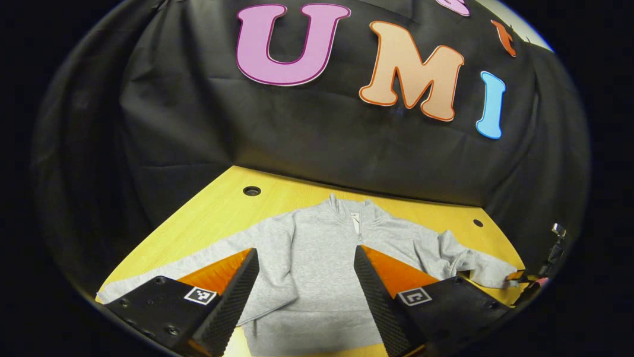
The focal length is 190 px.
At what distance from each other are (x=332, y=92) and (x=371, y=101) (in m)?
0.110

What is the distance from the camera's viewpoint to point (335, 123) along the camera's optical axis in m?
0.501

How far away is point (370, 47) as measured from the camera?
1.248ft

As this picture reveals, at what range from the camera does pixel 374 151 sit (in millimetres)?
535

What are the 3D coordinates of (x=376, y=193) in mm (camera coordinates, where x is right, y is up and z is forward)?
(200, -60, 614)

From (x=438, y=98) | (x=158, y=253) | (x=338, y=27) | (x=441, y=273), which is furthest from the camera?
(x=438, y=98)

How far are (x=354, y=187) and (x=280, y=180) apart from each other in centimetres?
23.4

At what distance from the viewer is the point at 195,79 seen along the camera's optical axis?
0.426m

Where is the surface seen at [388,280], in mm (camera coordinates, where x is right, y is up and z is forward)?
(43, -69, 93)

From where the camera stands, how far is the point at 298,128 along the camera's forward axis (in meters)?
0.515

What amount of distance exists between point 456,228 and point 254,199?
627 millimetres

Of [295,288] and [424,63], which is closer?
[295,288]

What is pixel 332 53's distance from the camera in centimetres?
39.8

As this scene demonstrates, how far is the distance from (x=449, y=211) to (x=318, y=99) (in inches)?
24.55

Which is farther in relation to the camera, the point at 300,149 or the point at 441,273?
the point at 300,149

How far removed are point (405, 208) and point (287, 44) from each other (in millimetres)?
654

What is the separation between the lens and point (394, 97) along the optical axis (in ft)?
1.477

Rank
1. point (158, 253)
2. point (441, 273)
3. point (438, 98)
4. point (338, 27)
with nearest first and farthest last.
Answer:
point (158, 253) → point (441, 273) → point (338, 27) → point (438, 98)

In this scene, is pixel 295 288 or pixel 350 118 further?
pixel 350 118

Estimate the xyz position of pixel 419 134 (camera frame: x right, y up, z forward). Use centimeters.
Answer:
(31.1, 14.5, 49.8)

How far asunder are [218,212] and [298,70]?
1.507 feet

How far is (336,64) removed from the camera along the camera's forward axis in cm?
41.4

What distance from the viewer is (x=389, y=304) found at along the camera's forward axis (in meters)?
0.070
